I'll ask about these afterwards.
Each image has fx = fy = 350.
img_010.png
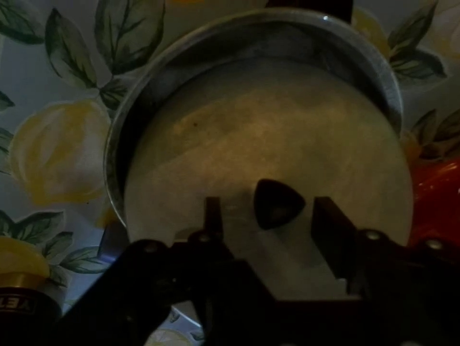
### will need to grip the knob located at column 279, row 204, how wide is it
0.9 inches.

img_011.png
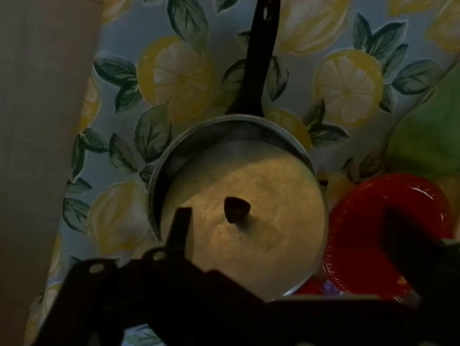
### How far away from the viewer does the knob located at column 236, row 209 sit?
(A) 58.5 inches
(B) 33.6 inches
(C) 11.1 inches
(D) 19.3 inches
C

